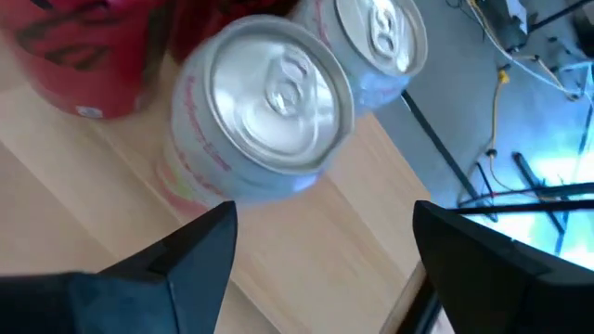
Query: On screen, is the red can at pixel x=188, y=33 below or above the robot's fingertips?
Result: In the picture, the red can at pixel x=188, y=33 is above the robot's fingertips.
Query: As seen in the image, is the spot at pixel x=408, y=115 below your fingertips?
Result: No.
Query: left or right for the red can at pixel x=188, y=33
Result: I'd say left.
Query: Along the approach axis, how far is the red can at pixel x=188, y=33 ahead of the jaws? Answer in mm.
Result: About 136 mm, forward only.
